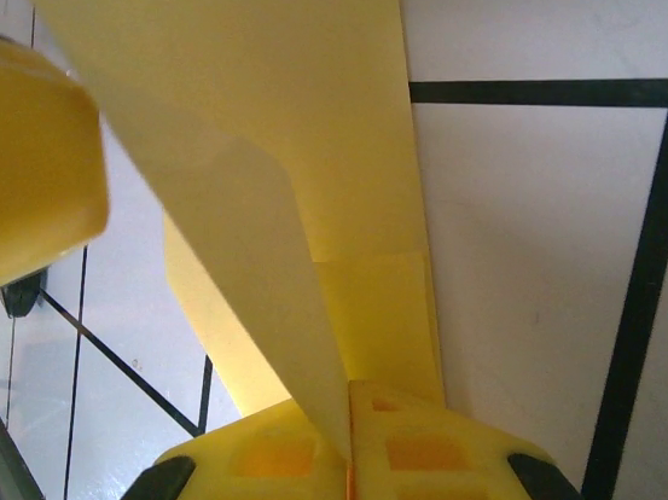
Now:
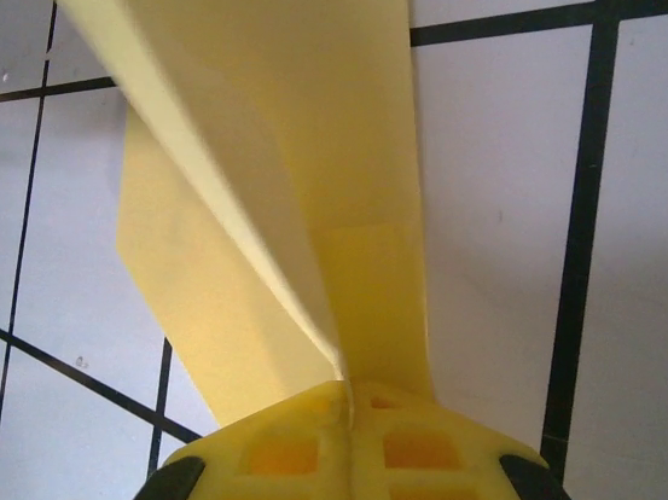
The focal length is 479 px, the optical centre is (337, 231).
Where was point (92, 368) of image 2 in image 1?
[145, 372]
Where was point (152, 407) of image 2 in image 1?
[195, 423]
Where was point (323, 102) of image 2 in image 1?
[354, 155]
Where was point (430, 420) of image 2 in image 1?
on the gripper
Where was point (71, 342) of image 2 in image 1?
[128, 343]
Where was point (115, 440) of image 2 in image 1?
[165, 443]
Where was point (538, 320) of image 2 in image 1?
[569, 441]
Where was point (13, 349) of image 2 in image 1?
[83, 337]
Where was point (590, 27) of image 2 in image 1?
[664, 111]
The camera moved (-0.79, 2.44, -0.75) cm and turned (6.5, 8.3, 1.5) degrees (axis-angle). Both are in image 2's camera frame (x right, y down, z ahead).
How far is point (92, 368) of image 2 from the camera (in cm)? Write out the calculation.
In image 1: (145, 372)
Lens distortion: small
Corrected for the turn = (145, 372) rotated by (-6.5, -8.3, -1.5) degrees = (53, 453)
Disparity in y = 453 - 368 = 85 px
Pixels from centre = 453 - 231 = 222 px
Depth = (focal length * move down - pixels from centre * move ahead) / disparity = (479 * 2.44 - 222 * (-0.75)) / 85 = (1168.76 - (-166.5)) / 85 = 1335.26 / 85 = 15.7 cm
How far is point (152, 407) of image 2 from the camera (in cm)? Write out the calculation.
In image 1: (195, 423)
Lens distortion: small
Corrected for the turn = (195, 423) rotated by (-6.5, -8.3, -1.5) degrees = (111, 508)
Disparity in y = 508 - 407 = 101 px
Pixels from centre = 508 - 231 = 277 px
Depth = (focal length * move down - pixels from centre * move ahead) / disparity = (479 * 2.44 - 277 * (-0.75)) / 101 = (1168.76 - (-207.75)) / 101 = 1376.51 / 101 = 13.6 cm
